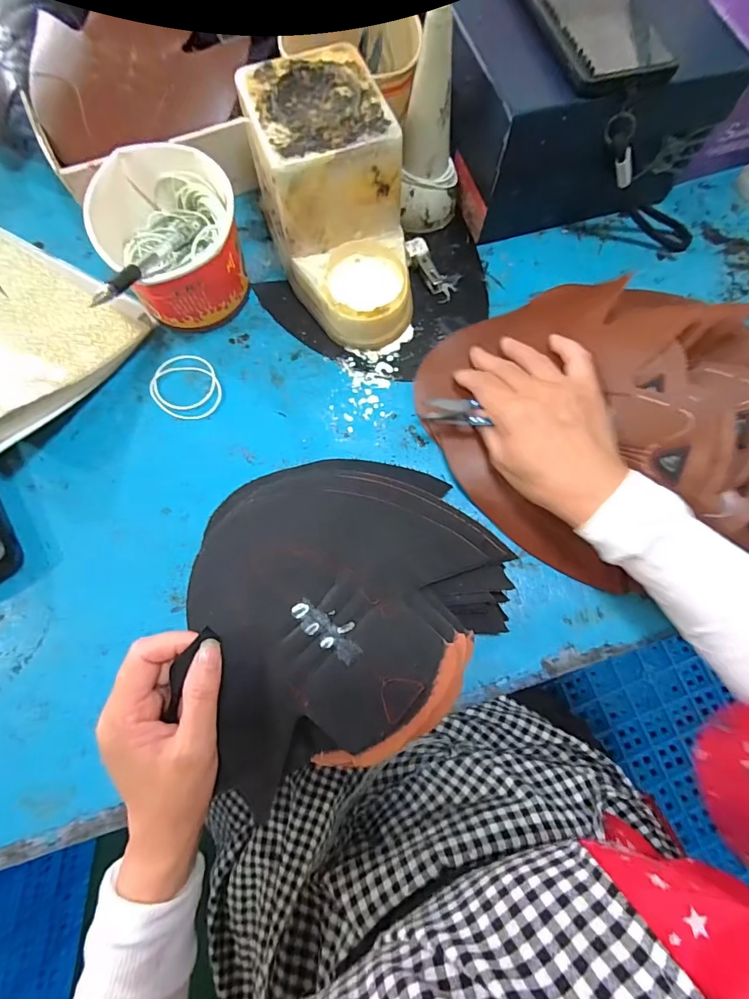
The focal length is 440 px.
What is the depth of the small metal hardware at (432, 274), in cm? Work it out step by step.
Edges: (405, 241), (452, 293)
Real size across the view ≈ 6.6 cm
Size in the image = √((452 − 405)² + (293 − 241)²) = 70 px
Depth = focal length × real size / size in the image = 440 × 6.6 / 70 = 41.5 cm
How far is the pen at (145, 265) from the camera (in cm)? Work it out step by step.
Edges: (90, 306), (204, 220)
Real size across the view ≈ 10.7 cm
Size in the image = √((204 − 90)² + (306 − 220)²) = 143 px
Depth = focal length × real size / size in the image = 440 × 10.7 / 143 = 32.9 cm
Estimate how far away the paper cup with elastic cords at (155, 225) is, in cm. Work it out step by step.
Edges: (168, 142), (167, 326)
Real size across the view ≈ 15.5 cm
Size in the image = √((168 − 167)² + (326 − 142)²) = 184 px
Depth = focal length × real size / size in the image = 440 × 15.5 / 184 = 37.1 cm
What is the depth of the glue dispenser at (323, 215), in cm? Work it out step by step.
Edges: (308, 51), (373, 350)
Real size across the view ≈ 25.5 cm
Size in the image = √((373 − 308)² + (350 − 51)²) = 306 px
Depth = focal length × real size / size in the image = 440 × 25.5 / 306 = 36.7 cm
